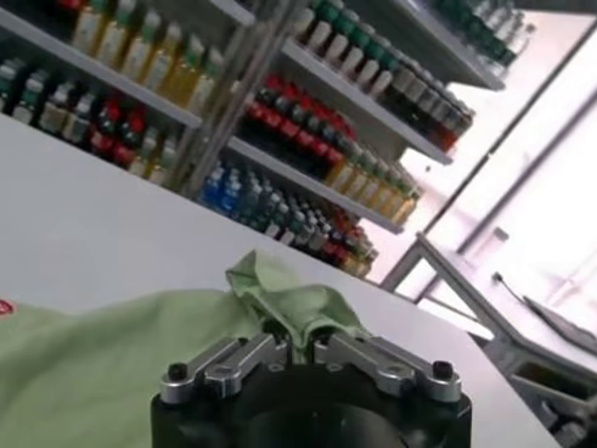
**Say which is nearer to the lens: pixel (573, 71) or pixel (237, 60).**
pixel (237, 60)

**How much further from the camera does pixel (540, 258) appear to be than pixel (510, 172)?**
48 cm

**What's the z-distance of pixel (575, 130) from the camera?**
258 cm

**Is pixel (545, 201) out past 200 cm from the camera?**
yes

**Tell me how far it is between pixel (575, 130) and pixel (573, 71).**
39 cm

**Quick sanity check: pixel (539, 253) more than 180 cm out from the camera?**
yes

